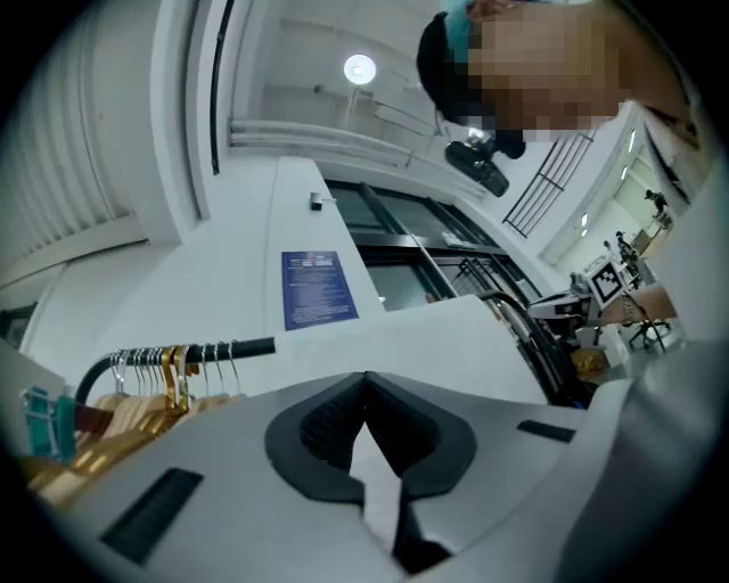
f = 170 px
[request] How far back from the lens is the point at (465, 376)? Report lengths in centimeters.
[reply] Around 22.7 centimeters.
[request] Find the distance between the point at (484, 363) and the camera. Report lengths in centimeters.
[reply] Around 24.7 centimeters.
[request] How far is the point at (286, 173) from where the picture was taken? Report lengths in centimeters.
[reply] Around 162.2 centimeters.
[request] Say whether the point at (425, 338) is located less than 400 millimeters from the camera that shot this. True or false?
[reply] True.
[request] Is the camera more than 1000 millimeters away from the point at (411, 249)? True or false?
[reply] True.
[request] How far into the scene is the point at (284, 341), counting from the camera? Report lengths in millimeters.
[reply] Around 216 millimeters.
